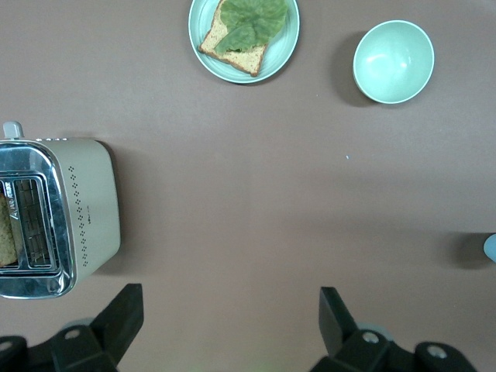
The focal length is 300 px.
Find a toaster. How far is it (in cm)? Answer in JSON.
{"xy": [57, 182], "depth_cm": 44.5}
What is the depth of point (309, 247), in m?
0.62
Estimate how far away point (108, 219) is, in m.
0.57
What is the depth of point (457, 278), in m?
0.62
